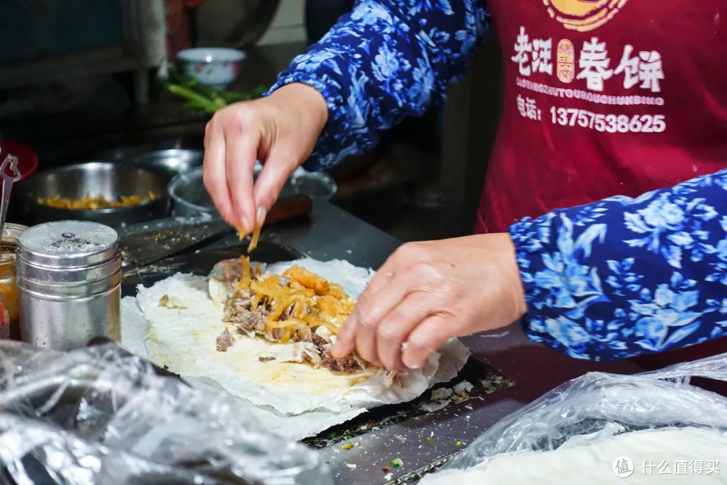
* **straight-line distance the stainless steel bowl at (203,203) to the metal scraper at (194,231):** 25.2cm.
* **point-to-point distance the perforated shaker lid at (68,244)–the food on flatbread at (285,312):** 23.8cm.
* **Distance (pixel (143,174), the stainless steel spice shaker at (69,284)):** 69.2cm.
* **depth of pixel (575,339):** 86.5cm.
